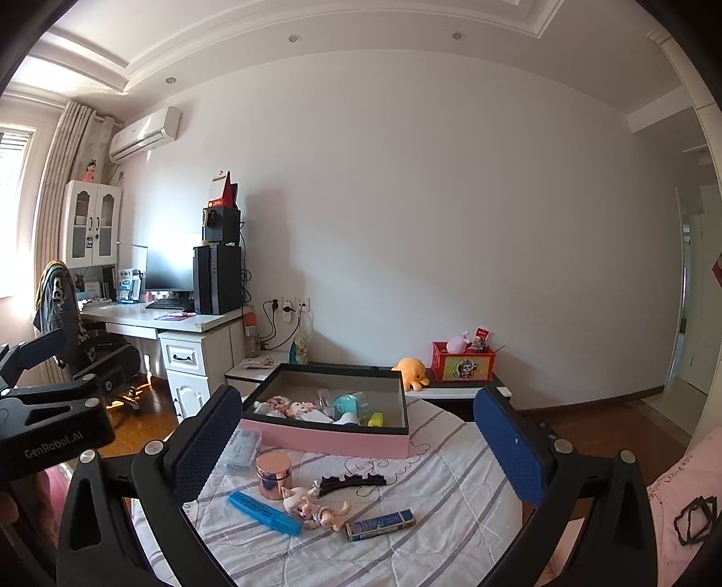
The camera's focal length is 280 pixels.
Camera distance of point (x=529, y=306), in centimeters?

150.0

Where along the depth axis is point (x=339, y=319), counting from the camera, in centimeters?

161.7

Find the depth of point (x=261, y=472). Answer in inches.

11.2

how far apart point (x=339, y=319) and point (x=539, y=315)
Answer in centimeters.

126.9

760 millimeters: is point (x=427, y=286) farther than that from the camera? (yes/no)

Yes.

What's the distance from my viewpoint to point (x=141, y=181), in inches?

64.7

